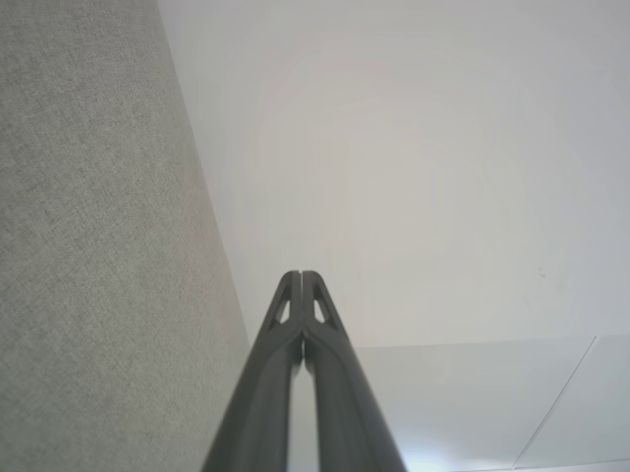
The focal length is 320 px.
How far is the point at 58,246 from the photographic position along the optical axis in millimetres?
165

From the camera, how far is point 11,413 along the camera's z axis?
0.14 m

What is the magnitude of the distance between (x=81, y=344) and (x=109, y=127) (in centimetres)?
14.1

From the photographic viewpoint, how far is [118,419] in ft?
0.66

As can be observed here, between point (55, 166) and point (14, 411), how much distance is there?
122 mm

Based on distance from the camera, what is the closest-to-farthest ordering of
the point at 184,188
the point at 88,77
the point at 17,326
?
the point at 17,326 → the point at 88,77 → the point at 184,188

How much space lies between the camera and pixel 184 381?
285 millimetres

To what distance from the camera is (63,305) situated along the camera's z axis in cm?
16.5

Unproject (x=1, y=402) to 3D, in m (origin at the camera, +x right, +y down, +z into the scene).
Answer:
(-0.137, 0.073, 0.132)

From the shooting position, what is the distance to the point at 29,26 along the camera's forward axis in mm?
152

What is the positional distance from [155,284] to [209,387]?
0.15 meters

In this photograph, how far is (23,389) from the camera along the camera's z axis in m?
0.14

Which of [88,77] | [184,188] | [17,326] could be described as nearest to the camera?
[17,326]

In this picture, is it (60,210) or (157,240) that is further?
(157,240)

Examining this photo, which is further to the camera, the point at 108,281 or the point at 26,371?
the point at 108,281

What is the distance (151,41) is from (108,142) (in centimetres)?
13.2

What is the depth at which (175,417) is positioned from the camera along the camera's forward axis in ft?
0.88

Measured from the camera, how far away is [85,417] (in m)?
0.18

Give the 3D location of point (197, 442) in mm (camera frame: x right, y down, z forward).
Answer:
(-112, 197, 303)

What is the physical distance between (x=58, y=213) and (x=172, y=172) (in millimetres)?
138

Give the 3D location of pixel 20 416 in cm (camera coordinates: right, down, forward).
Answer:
(-13.6, 8.4, 14.0)

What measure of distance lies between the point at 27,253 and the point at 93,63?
13.3cm
